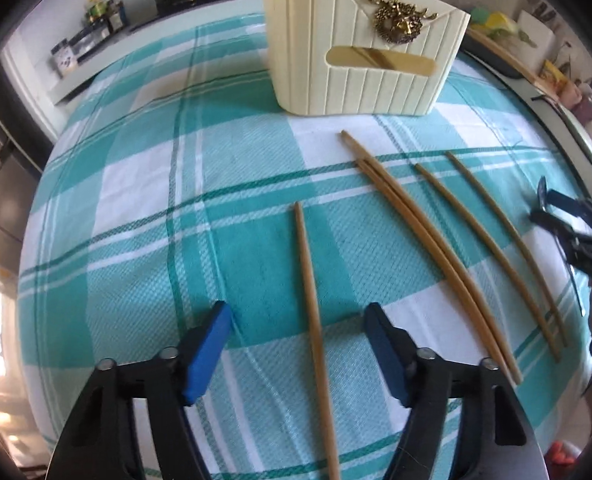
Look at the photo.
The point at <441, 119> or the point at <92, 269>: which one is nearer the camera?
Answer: point at <92, 269>
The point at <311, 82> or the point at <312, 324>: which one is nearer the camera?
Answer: point at <312, 324>
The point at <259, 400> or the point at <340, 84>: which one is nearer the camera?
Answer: point at <259, 400>
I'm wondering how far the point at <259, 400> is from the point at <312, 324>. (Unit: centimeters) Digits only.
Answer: 5.0
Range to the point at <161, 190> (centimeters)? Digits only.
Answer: 15.2
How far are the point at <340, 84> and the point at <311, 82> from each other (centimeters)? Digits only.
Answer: 2.4
